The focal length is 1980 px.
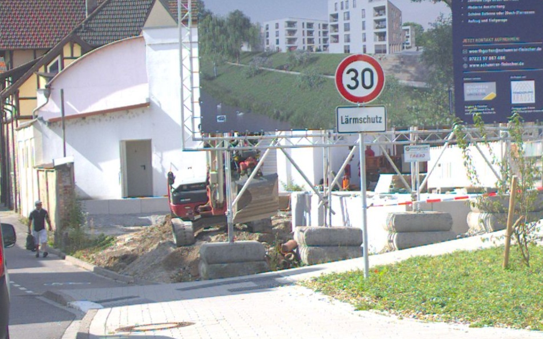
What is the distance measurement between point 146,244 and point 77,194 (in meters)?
13.1

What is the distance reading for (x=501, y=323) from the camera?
1584cm

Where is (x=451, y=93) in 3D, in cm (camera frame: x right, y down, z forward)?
(305, -129, 3350)

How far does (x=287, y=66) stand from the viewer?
33182 mm

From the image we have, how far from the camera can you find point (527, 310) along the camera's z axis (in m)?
16.2

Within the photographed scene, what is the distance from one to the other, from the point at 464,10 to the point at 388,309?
631 inches

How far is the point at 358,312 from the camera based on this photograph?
59.8 ft

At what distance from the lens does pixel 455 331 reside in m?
15.6

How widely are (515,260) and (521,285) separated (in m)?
3.68

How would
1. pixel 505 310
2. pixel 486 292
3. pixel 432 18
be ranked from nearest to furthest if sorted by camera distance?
pixel 505 310, pixel 486 292, pixel 432 18

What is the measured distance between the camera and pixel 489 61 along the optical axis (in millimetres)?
33640

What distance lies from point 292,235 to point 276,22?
7.64 metres

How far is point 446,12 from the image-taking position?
1318 inches

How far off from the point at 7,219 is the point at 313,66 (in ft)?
58.6

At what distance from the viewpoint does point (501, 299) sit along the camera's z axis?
57.9 feet

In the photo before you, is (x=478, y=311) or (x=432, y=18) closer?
(x=478, y=311)

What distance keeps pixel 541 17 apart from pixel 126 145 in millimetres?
38898

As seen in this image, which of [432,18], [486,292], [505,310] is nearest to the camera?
[505,310]

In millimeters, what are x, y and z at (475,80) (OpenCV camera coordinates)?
(3461, -1503, 33577)

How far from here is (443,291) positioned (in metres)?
19.1

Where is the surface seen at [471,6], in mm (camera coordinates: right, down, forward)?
(3396, -2759, 33560)

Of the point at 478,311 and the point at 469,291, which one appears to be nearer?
the point at 478,311

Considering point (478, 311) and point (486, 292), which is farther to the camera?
point (486, 292)
